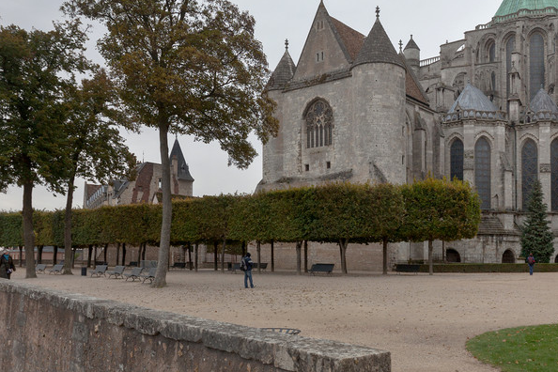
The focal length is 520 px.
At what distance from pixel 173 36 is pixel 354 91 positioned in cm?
1924

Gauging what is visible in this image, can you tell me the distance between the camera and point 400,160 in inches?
1383

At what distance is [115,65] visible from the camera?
18.5 meters

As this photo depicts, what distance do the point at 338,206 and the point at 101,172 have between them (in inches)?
455

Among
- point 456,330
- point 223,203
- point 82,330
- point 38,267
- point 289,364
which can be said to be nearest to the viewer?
point 289,364

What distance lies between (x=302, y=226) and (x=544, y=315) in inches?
634

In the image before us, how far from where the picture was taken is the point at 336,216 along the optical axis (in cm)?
2574

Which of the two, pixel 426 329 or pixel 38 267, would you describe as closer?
pixel 426 329

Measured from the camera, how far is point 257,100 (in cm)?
1987

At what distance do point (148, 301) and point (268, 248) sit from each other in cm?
2486

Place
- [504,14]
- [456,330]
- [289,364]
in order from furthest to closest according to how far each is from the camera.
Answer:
[504,14], [456,330], [289,364]

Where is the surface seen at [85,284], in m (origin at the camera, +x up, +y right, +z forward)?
(-3.84, -7.31, 20.35)

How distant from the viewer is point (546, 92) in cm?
4519

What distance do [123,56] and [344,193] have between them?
1235 centimetres

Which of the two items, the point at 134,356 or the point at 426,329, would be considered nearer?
the point at 134,356

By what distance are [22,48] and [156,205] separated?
1150cm

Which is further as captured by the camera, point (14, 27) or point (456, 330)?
point (14, 27)

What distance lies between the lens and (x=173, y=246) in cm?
3792

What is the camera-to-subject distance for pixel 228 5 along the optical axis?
2029 cm

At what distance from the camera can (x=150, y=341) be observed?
4.80 metres

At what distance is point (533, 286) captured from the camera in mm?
19214

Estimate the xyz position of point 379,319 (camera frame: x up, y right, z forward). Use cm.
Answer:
(-292, 219, 1085)

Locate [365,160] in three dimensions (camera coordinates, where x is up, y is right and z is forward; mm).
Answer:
(1652, 5927, 34558)
